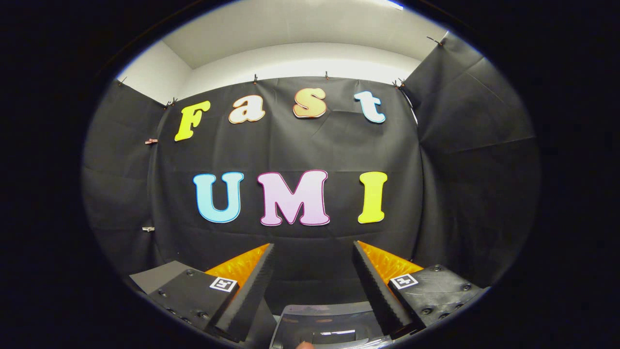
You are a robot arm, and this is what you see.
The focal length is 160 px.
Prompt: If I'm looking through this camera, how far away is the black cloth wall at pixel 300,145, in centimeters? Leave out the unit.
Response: 80.0

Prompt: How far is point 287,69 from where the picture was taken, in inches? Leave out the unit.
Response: 33.5

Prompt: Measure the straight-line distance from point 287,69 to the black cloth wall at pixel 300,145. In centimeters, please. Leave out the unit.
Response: 71.9

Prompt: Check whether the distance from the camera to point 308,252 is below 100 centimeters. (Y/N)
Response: Y

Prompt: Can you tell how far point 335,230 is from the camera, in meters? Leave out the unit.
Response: 0.770

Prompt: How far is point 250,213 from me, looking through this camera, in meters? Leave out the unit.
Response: 0.760

